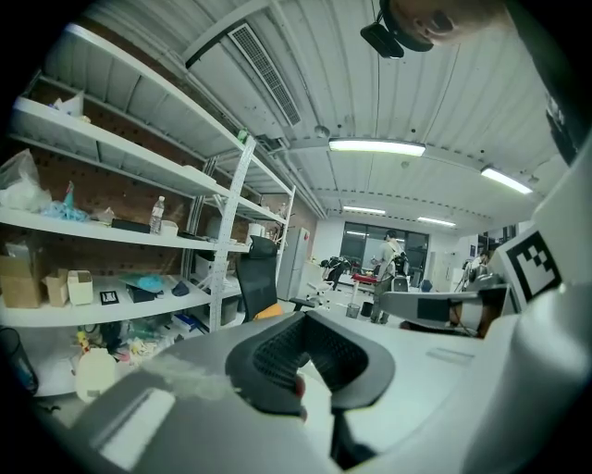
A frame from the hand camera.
Input: Could you check which is nearer to the camera, pixel 301,267 or pixel 201,200?
Output: pixel 201,200
Input: Could you check which is nearer to the camera, pixel 301,190 or pixel 226,313?
Output: pixel 226,313
Input: Could you check which is nearer to the camera, pixel 322,221 or pixel 315,180?
Output: pixel 315,180
Input: the depth at pixel 252,124?
Output: ~1.41 m
